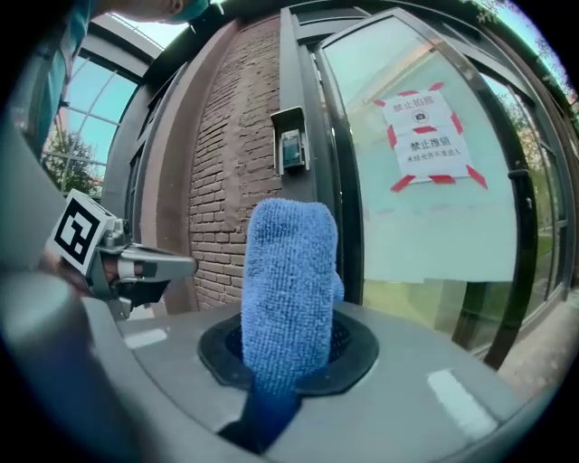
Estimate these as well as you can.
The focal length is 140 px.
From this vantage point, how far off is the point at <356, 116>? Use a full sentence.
The depth of the point at <356, 116> is 52.8 cm.
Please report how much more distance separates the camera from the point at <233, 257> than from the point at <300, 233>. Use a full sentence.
The additional distance from the camera to the point at <233, 257>, beyond the point at <300, 233>, is 68.3 cm.
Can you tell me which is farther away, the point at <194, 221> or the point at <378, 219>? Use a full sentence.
Ranking the point at <194, 221> and the point at <378, 219> by depth, the farther comes out as the point at <194, 221>.
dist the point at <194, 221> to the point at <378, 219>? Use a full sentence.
The point at <378, 219> lies at a distance from the point at <194, 221> of about 110.3 cm.
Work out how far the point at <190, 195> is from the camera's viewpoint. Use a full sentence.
The range from the camera to the point at <190, 195> is 88.4 cm.
